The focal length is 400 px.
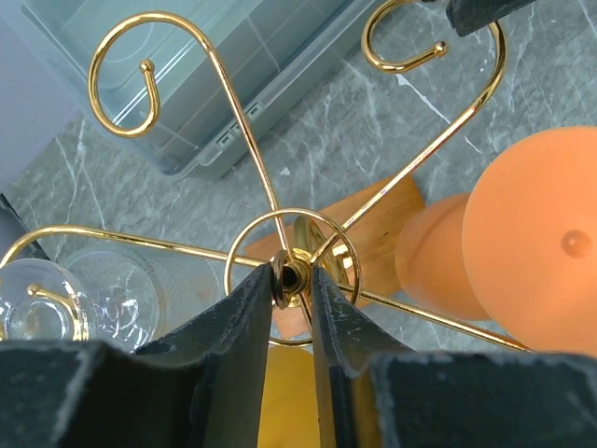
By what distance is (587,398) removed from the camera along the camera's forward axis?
31 mm

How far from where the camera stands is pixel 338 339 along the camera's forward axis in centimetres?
8.1

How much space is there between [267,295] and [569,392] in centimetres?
10.0

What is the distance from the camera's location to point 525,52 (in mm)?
453

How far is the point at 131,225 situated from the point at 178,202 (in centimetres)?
7.4

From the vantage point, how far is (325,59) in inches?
17.39

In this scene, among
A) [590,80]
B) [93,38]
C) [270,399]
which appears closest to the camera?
[270,399]

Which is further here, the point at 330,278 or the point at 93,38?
the point at 93,38

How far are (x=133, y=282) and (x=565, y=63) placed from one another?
501 millimetres

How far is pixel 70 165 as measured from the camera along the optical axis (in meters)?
0.564

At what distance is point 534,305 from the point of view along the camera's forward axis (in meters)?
0.126

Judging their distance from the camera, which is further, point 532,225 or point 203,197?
point 203,197

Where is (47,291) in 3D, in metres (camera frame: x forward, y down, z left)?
(0.162, 0.027, 0.100)

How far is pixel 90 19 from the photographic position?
32.6cm

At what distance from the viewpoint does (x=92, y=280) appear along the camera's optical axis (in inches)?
6.78

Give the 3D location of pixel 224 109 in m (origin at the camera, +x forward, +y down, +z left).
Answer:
(0.388, -0.109, 0.071)

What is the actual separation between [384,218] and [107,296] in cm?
33.3
